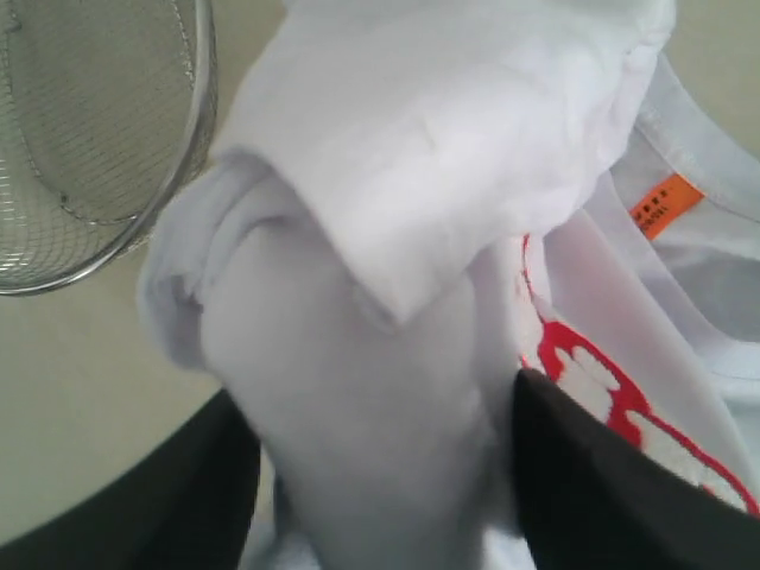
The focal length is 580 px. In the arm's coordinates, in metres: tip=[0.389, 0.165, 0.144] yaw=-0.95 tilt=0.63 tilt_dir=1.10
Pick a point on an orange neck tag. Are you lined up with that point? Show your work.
Orange neck tag: pixel (665, 206)
Where the gripper would land if it went straight down: (480, 399)
Offset right in the picture ≈ 0.080 m
Offset up in the picture ≈ 0.082 m
Picture right, in the arm's axes = (cos(yaw), sin(yaw)) = (cos(-0.95), sin(-0.95)) = (0.582, -0.813)
Picture up, in the arm's axes = (-sin(yaw), cos(yaw)) = (0.813, 0.582)
Move = offset right * picture right + offset up * picture up = 0.080 * (0.582, -0.813) + 0.082 * (0.813, 0.582) = (0.113, -0.017) m
Target = tip + move = (0.389, 0.165) + (0.113, -0.017) = (0.502, 0.148) m
Distance to move = sqrt(0.113^2 + (-0.017)^2) = 0.114 m
Lined up (within 0.02 m)? 0.114 >= 0.02, so no
